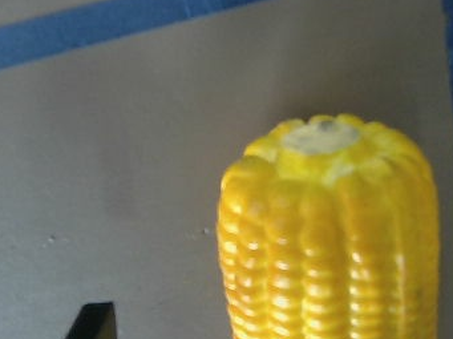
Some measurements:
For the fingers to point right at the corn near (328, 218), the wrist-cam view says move up.
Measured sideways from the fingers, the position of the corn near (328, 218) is 0.003 m to the right.
